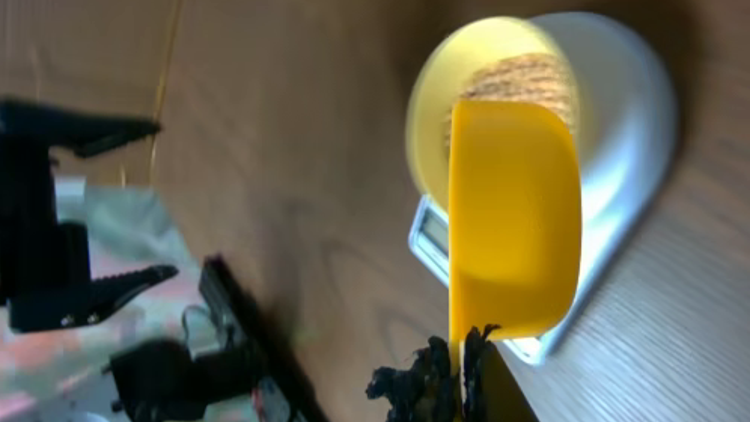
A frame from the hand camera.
[request] Width across the scoop at pixel (514, 166), please. Give it in cm. Leave out the unit.
[reply] 2.9
[request] Longest side of the scoop at pixel (514, 166) — how long in cm? Leave out the unit.
[reply] 5.5
